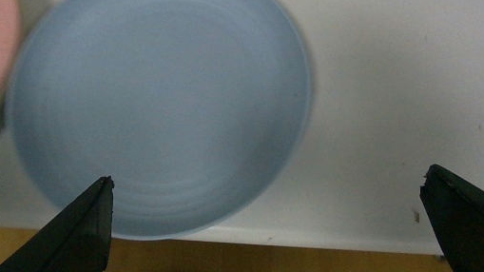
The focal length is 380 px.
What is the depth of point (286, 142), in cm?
27.7
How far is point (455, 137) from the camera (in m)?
0.290
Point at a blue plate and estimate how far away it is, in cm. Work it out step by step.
Position in the image: (163, 80)
Endpoints: (29, 173), (292, 23)
Apparent size = √((292 − 29)² + (173 − 23)²) = 303 px
Actual size ≈ 23.1 cm
Distance = focal length × actual size ÷ apparent size = 380 × 23.1 ÷ 303 = 29.0 cm
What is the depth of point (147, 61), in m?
0.322
